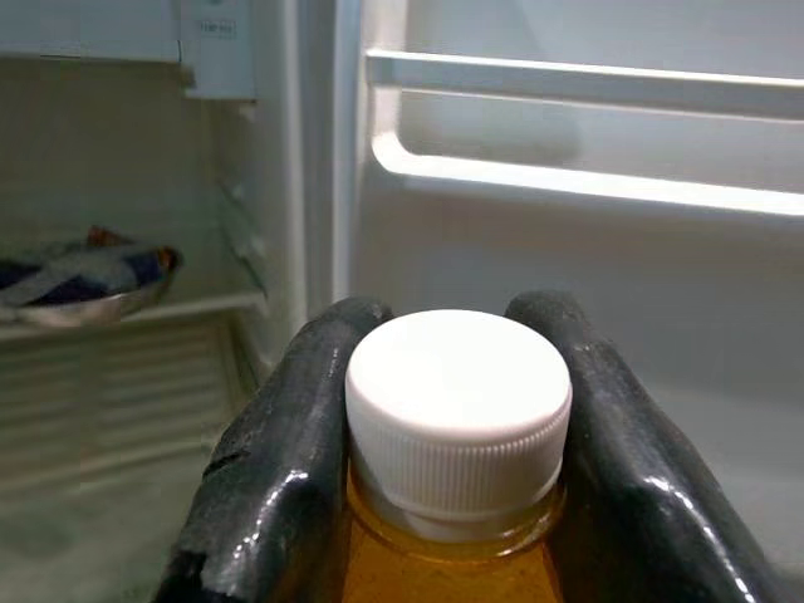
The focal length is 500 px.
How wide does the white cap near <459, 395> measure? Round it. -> 3 cm
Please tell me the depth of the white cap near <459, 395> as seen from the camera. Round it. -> Maybe 6 cm.
